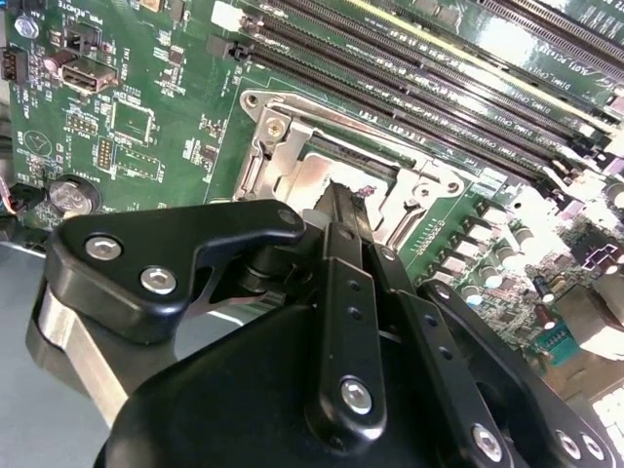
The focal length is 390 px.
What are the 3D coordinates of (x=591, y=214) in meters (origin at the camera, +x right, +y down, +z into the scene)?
(0.128, -0.008, 0.175)

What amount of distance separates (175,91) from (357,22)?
0.076m

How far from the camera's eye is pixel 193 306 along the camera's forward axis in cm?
9.3

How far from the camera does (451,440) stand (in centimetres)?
6.4

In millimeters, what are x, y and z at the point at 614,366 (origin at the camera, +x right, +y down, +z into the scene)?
(152, 67, 191)

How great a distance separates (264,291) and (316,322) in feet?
0.100

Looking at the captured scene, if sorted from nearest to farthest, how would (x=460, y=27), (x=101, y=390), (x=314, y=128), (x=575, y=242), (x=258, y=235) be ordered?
(x=101, y=390)
(x=258, y=235)
(x=460, y=27)
(x=314, y=128)
(x=575, y=242)

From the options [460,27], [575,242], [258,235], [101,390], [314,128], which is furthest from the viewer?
[575,242]

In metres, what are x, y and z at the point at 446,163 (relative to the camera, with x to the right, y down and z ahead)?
(0.057, -0.029, 0.162)

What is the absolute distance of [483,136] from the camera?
0.154 m

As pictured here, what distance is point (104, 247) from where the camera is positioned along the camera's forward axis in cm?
7.3

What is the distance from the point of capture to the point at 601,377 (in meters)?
0.195

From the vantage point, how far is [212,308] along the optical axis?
0.332 feet

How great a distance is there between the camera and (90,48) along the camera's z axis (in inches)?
5.68

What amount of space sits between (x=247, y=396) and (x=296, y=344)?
0.056 feet

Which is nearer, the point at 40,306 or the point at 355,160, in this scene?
the point at 40,306

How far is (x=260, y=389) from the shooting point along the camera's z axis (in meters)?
0.065

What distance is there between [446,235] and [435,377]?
122mm

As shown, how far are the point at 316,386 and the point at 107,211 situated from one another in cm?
16.9

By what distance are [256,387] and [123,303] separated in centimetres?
2.7

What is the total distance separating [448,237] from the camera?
0.613 ft

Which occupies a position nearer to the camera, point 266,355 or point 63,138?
point 266,355

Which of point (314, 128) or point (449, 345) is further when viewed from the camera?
point (314, 128)
